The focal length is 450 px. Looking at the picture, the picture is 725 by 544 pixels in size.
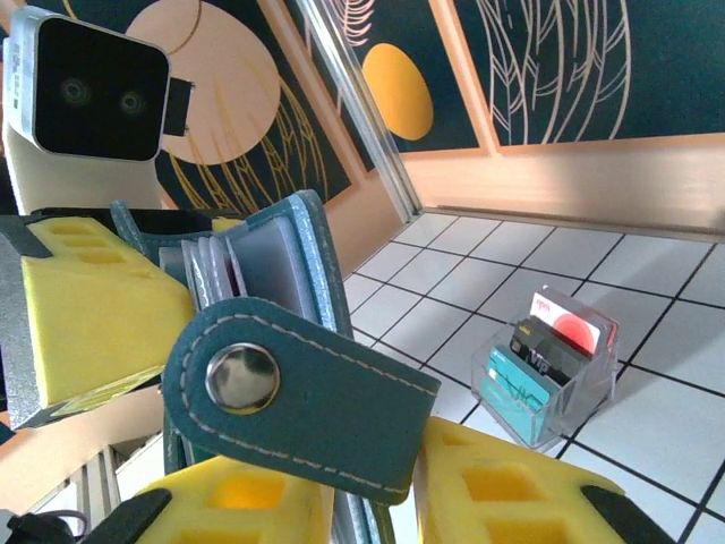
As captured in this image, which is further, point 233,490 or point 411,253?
point 411,253

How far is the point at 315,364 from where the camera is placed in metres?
0.07

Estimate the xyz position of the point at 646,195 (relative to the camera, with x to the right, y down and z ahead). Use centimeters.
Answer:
(36.4, -10.4, 56.8)

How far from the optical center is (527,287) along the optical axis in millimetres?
585

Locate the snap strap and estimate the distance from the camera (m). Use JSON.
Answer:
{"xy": [305, 397], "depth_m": 0.067}

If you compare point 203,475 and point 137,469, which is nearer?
point 203,475

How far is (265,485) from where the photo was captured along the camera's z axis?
0.07 metres

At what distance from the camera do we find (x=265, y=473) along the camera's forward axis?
0.232 feet

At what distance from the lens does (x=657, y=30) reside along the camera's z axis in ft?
1.49

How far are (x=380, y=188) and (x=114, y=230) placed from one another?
2.728 feet

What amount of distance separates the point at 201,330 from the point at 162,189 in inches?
29.19

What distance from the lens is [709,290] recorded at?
0.46 meters

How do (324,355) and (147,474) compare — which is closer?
(324,355)

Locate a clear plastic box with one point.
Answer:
[597,390]

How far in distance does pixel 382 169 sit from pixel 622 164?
472 mm

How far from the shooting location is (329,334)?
0.07 metres

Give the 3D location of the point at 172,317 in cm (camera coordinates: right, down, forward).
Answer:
(-4.5, 1.0, 10.5)

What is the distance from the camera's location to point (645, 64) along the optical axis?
1.574ft

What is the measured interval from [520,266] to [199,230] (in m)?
0.54
